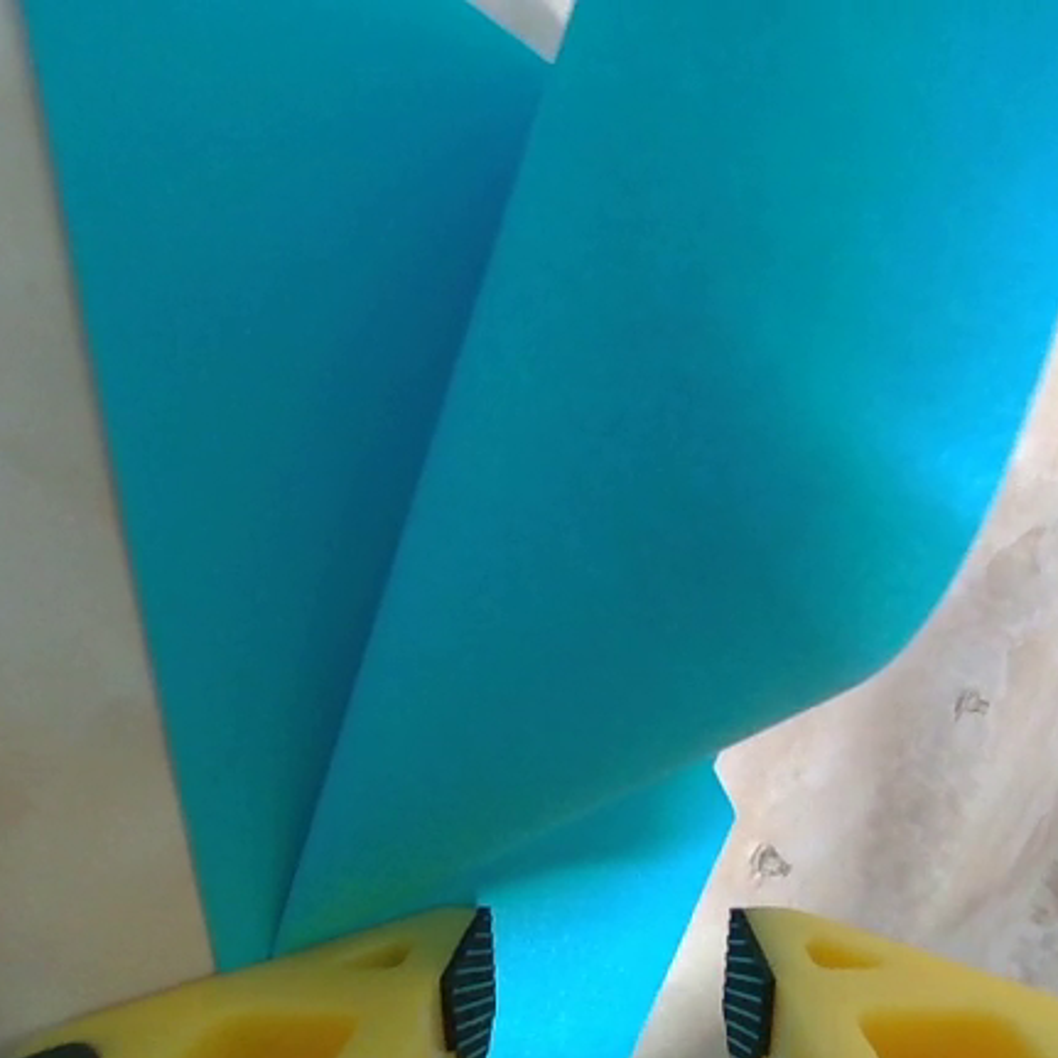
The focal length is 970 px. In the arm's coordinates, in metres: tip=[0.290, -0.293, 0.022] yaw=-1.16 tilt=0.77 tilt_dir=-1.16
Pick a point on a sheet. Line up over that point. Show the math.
Sheet: at (762, 440)
Where the gripper would land: (562, 915)
Error right in the image ≈ 0.006 m
Error up in the image ≈ 0.052 m
Image right, in the arm's axes = (cos(yaw), sin(yaw)) = (cos(-1.16), sin(-1.16)) = (0.399, -0.917)
Image up, in the arm's axes = (-sin(yaw), cos(yaw)) = (0.917, 0.399)
Move = error right × image right + error up × image up = 0.006 × (0.399, -0.917) + 0.052 × (0.917, 0.399) = (0.050, 0.015) m
New position = tip + move = (0.290, -0.293) + (0.050, 0.015) = (0.340, -0.278) m
Length of the move = √(0.050² + 0.015²) = 0.052 m
Lined up before the move (within 0.02 m)? 0.052 ≥ 0.02, so no
